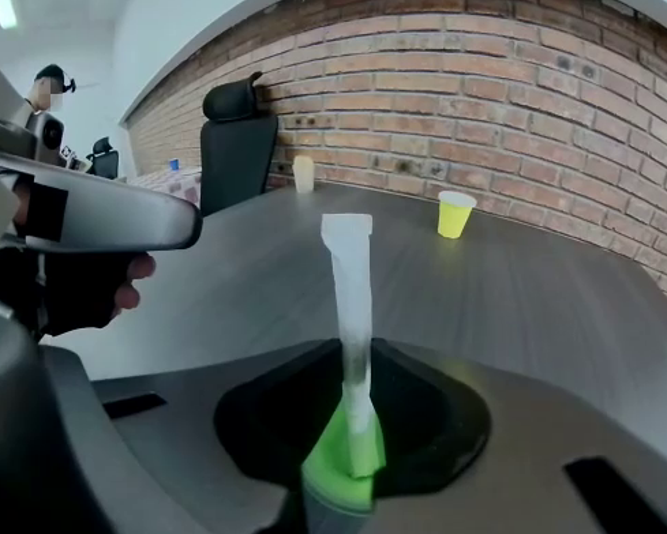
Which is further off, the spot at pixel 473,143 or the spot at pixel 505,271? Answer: the spot at pixel 473,143
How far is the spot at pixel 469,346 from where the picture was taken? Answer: 18.5 cm
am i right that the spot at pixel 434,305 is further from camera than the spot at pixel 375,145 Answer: no
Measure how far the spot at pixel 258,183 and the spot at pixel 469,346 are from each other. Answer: 68.1 cm
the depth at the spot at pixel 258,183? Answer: 62.1 cm
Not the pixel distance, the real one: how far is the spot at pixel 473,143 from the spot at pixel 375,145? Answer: 26.7 cm
